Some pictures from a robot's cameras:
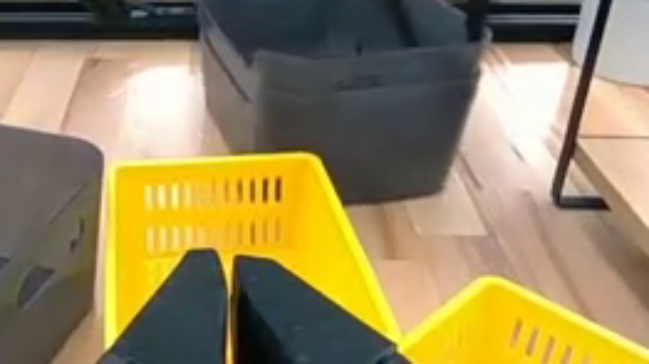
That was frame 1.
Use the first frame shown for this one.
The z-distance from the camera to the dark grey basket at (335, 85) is forty-five centimetres.
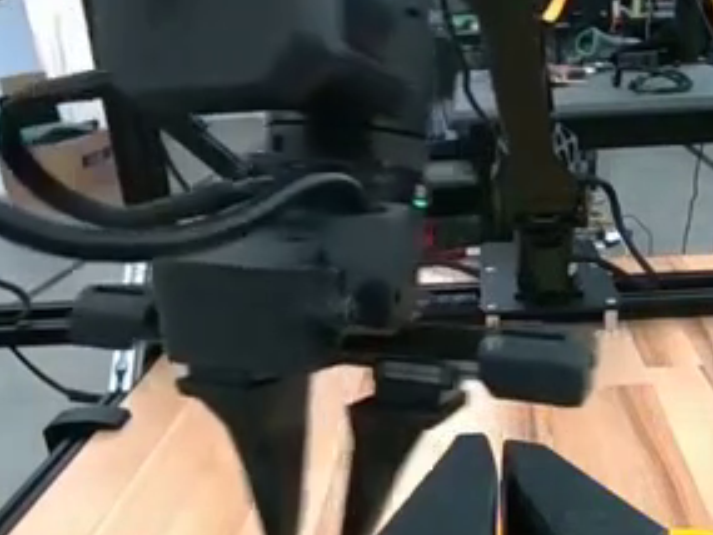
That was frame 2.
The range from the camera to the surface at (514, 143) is sixty-four centimetres.
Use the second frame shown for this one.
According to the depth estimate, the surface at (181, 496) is fifty-three centimetres from the camera.
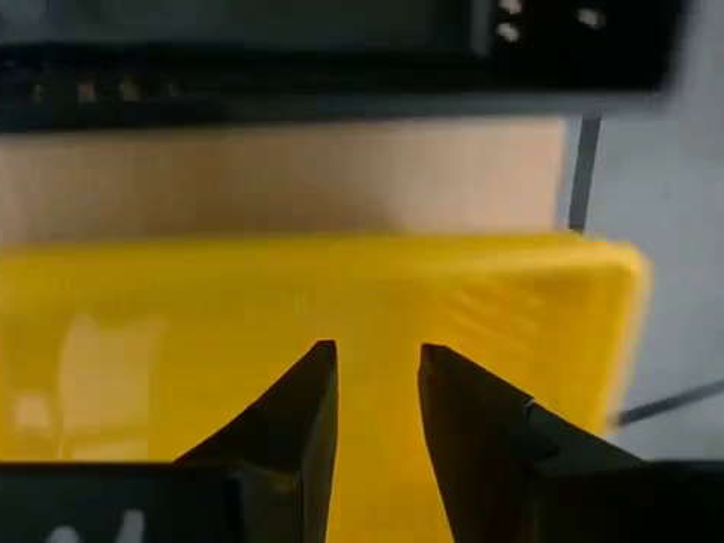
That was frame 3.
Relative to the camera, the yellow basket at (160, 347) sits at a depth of seventeen centimetres.
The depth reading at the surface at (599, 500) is five centimetres.
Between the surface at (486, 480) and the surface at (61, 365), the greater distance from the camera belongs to the surface at (61, 365).
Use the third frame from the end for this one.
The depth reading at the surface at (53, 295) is thirty-six centimetres.
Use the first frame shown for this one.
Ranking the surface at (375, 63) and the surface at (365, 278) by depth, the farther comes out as the surface at (375, 63).
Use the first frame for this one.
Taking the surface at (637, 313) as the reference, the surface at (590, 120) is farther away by nineteen centimetres.
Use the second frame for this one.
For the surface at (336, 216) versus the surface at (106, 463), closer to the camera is the surface at (336, 216).
